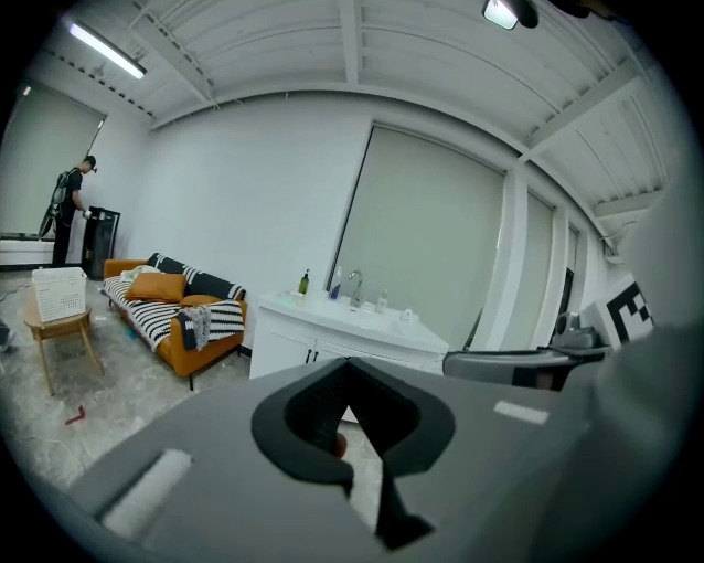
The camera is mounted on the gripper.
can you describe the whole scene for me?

it's a bright room with white walls, a white beamed ceiling and large pale panels that look like covered windows. an orange sofa with striped black and white covers sits near a white sink cabinet, and a wooden table holds a white basket. someone in dark clothes with a backpack stands at the far left, while a dark gripper fills the foreground.

What's the depth of pixel (375, 317) in this frame? Answer in metres. Tell me briefly.

From the lens, pixel (375, 317) is about 1.08 m away.

How far apart are pixel (215, 189) and the vanity @ (363, 325) in real space, point to point? Answer in metres. Tell me briefly.

Pixel (215, 189) and the vanity @ (363, 325) are 1.90 m apart.

Depth reading at the vanity @ (363, 325)? Answer in metres. Use a full sentence.

The image puts the vanity @ (363, 325) at a depth of 0.83 m.

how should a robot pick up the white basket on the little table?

grip it by the rim and keep it level

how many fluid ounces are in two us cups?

16 fluid ounces

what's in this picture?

a wrist or gripper camera's wide view of a white room, with a dark gripper up close, a sink cabinet, an orange sofa and a person standing in the far corner.

Give the depth of pixel (280, 280) relative to the camera. Answer in metres. Tell me briefly.

Pixel (280, 280) appears at a camera distance of 1.28 m.

